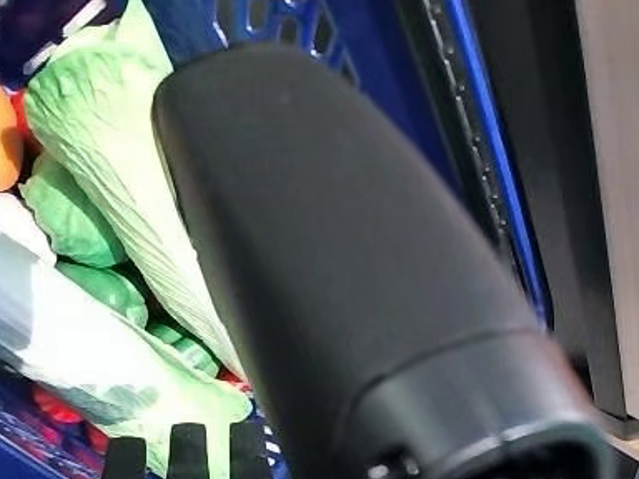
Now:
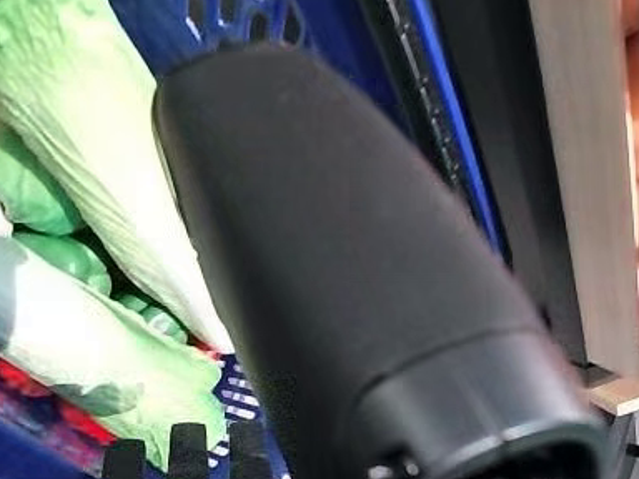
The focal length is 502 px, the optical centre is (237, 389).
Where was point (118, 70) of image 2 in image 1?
hidden
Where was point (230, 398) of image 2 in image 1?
hidden
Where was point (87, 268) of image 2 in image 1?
[126, 300]
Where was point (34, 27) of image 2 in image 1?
[97, 79]
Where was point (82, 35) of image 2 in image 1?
[142, 88]
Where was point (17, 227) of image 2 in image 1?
[61, 258]
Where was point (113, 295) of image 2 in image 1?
[149, 326]
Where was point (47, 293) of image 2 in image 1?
[88, 326]
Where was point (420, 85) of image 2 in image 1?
[470, 140]
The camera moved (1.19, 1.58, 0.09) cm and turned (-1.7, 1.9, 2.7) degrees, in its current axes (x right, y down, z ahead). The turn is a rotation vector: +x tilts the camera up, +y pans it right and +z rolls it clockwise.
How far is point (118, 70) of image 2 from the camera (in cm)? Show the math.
In image 1: hidden, so can't triangulate
Depth ≈ 26.1 cm
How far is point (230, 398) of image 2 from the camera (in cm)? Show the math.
In image 1: hidden, so can't triangulate
Depth ≈ 43.8 cm
